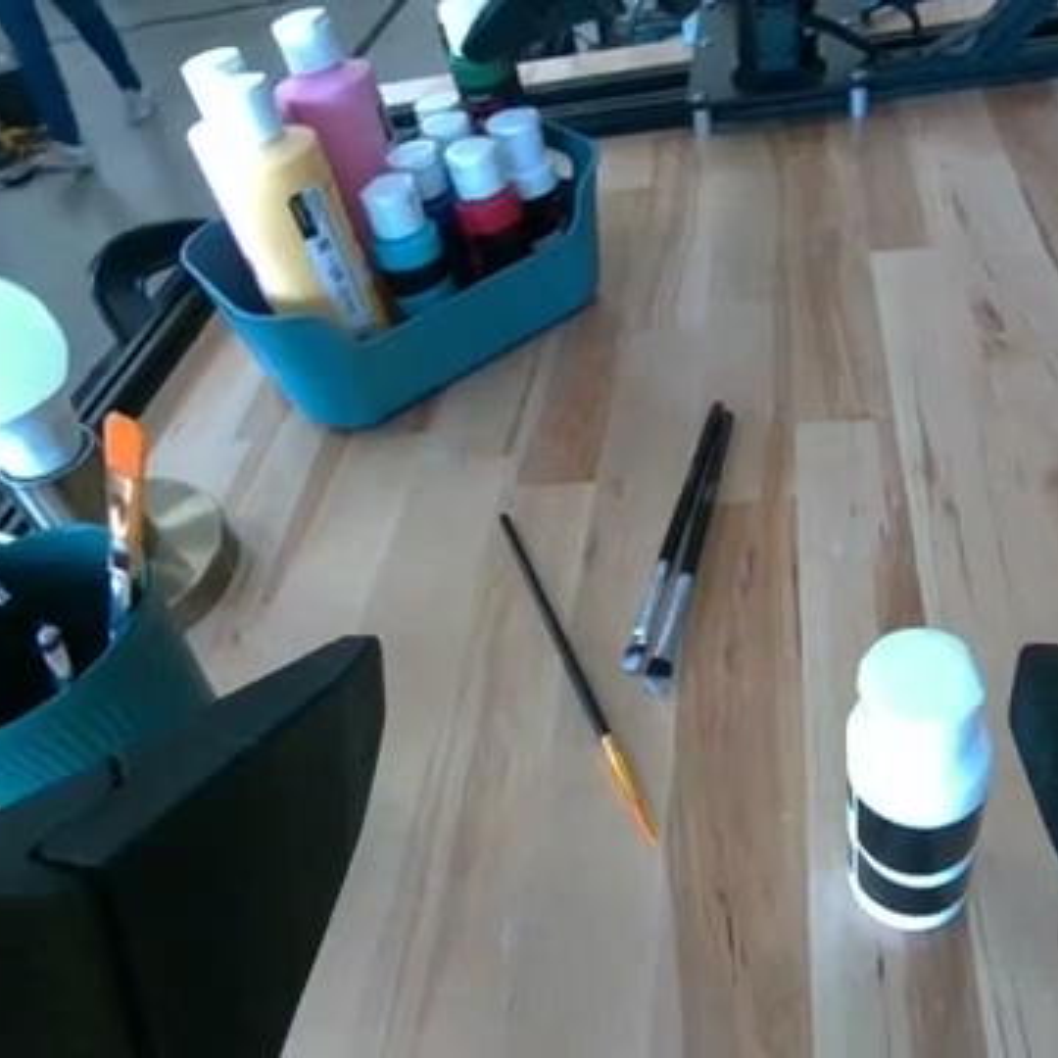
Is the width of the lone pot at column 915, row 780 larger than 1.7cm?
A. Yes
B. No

A. Yes

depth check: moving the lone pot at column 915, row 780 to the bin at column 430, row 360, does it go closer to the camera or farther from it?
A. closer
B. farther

B. farther

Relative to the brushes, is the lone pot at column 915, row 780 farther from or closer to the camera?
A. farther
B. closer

B. closer

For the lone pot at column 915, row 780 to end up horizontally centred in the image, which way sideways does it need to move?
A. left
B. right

A. left

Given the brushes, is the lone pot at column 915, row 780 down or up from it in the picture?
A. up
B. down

B. down

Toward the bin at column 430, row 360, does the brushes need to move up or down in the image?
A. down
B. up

B. up

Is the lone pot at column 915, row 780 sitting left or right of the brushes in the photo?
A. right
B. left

A. right

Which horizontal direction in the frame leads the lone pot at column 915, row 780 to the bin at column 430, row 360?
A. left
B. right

A. left

